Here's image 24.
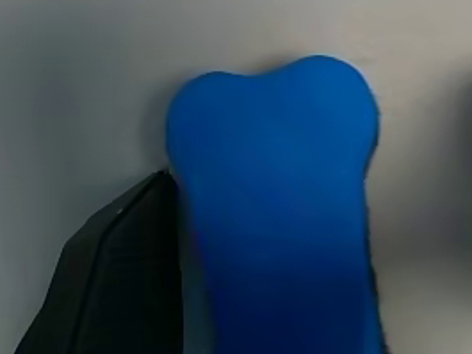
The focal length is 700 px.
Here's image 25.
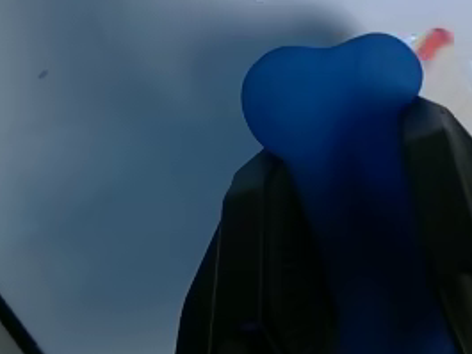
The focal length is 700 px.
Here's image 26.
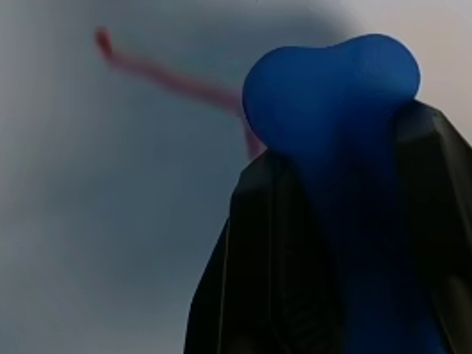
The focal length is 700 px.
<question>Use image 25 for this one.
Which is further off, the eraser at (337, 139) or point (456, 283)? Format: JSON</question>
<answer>{"answer": "eraser at (337, 139)"}</answer>
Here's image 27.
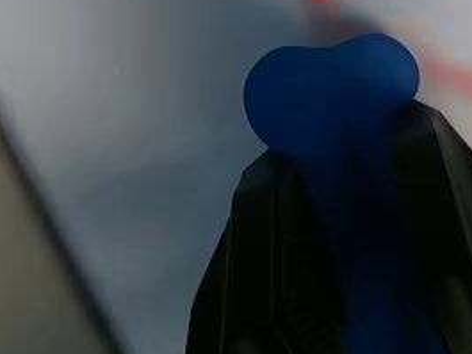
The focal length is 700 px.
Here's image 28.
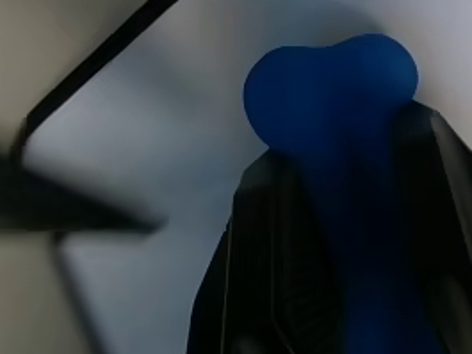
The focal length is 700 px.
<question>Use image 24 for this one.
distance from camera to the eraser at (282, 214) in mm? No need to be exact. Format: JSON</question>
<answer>{"answer_mm": 134}</answer>
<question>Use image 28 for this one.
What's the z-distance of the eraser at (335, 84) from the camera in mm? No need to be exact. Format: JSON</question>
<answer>{"answer_mm": 123}</answer>
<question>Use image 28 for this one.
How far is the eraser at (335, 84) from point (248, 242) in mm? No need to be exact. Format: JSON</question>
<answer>{"answer_mm": 34}</answer>
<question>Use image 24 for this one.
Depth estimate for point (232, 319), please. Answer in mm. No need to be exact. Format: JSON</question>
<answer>{"answer_mm": 136}</answer>
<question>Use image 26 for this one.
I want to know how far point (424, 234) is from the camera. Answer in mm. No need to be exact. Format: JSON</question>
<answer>{"answer_mm": 94}</answer>
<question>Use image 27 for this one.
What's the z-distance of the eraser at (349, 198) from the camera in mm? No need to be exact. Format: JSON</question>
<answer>{"answer_mm": 121}</answer>
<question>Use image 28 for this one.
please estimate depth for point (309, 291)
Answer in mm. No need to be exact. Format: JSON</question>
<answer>{"answer_mm": 108}</answer>
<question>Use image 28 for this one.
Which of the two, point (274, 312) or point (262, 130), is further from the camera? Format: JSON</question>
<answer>{"answer": "point (262, 130)"}</answer>
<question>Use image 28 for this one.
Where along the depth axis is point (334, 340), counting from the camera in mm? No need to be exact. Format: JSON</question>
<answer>{"answer_mm": 113}</answer>
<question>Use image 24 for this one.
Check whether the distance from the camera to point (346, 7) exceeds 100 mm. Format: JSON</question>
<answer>{"answer": true}</answer>
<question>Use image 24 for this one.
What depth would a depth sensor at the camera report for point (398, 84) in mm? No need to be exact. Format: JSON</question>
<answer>{"answer_mm": 144}</answer>
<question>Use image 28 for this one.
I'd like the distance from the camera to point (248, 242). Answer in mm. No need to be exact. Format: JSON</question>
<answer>{"answer_mm": 108}</answer>
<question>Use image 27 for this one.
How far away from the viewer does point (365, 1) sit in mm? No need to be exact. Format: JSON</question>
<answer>{"answer_mm": 130}</answer>
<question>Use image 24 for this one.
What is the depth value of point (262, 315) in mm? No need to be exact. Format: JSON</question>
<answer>{"answer_mm": 135}</answer>
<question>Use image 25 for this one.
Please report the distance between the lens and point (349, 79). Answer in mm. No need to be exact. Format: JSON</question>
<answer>{"answer_mm": 121}</answer>
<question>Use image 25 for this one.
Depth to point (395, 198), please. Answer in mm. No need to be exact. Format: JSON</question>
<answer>{"answer_mm": 120}</answer>
